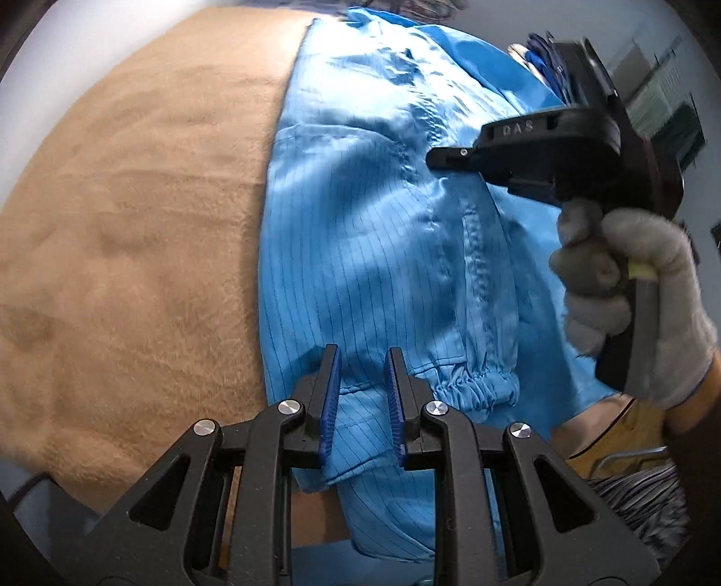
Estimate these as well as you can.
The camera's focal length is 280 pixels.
From the blue pinstriped garment at pixel (x=370, y=253) to the tan blanket at pixel (x=135, y=253) it is 5.1 inches.
A string stretched from pixel (x=304, y=200) to the elastic cuff at pixel (x=473, y=386) would measure 5.1 inches.
Relative to the camera, pixel (x=345, y=309) sits at a depth of 5.1 inches.
Pixel (x=419, y=346) has a depth from the camera of 5.4 inches.
The range from the camera to the elastic cuff at pixel (x=473, y=386) is 5.1 inches.
The distance from the camera to the blue pinstriped garment at pixel (x=370, y=253) is 5.6 inches.
Of the pair the tan blanket at pixel (x=135, y=253) and pixel (x=540, y=376), the one farther out is pixel (x=540, y=376).
Comparing how far pixel (x=439, y=455) and pixel (x=371, y=418) are from the camera, the nearer is pixel (x=439, y=455).
